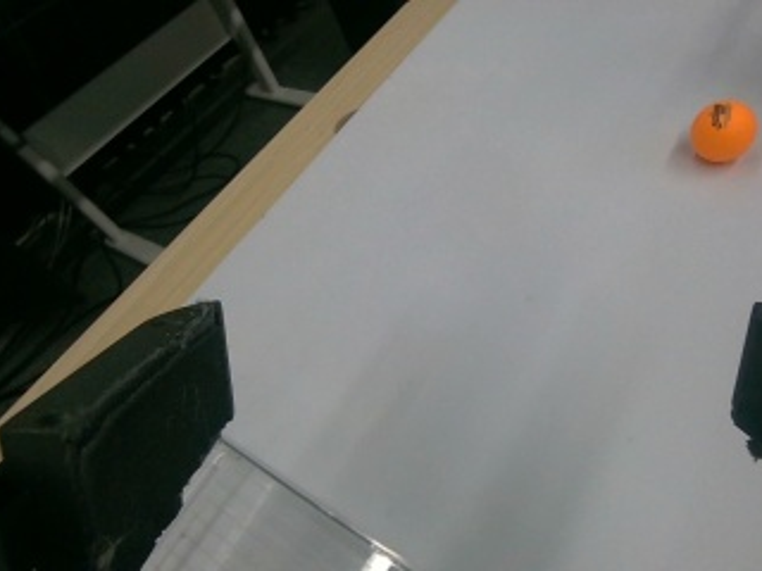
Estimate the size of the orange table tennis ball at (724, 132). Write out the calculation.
True span ≈ 3.9 cm
Opposite edges: (703, 111), (745, 153)
Span in the image = √((745 − 703)² + (153 − 111)²) = 59 px
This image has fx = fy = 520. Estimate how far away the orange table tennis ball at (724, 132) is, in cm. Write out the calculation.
Depth = focal length × true span / span in the image = 520 × 3.9 / 59 = 34.4 cm
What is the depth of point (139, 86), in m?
1.614
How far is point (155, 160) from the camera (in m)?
1.858
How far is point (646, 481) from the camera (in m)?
0.259
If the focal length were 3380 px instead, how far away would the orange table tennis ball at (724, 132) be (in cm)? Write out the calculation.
Depth = focal length × true span / span in the image = 3380 × 3.9 / 59 = 223.4 cm
